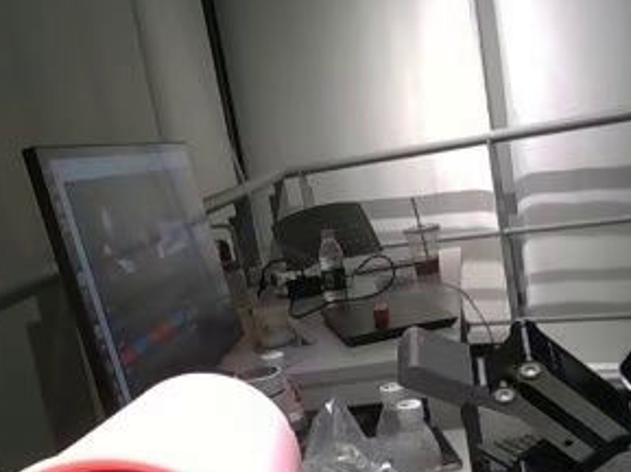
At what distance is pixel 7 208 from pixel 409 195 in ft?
5.750

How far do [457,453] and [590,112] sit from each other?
5.893 ft

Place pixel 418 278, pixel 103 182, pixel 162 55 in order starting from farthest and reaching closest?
1. pixel 162 55
2. pixel 418 278
3. pixel 103 182

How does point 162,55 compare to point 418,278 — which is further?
point 162,55

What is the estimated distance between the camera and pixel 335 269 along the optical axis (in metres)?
2.097

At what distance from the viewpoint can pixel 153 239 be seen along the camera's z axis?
4.096ft

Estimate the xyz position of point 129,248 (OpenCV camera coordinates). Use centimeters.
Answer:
(-25.0, 1.7, 113.7)

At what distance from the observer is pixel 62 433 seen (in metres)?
1.588

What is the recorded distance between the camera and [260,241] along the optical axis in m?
2.937

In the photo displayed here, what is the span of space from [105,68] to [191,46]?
79.6 centimetres

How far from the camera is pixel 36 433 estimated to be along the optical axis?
4.890 feet

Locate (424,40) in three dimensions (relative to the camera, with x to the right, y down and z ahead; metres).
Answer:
(0.351, -0.635, 2.911)

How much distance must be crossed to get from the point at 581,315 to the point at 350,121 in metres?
1.034

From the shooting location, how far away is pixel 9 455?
4.554 ft

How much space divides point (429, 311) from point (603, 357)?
147.3 cm

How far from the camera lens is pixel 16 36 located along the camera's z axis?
5.543 ft

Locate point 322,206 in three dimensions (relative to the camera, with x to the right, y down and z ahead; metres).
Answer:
(0.016, -0.095, 2.949)

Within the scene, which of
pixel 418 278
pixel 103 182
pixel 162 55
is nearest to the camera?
pixel 103 182

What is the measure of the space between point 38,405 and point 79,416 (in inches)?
6.67

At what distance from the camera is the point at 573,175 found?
2.901 m

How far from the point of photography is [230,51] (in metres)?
3.094
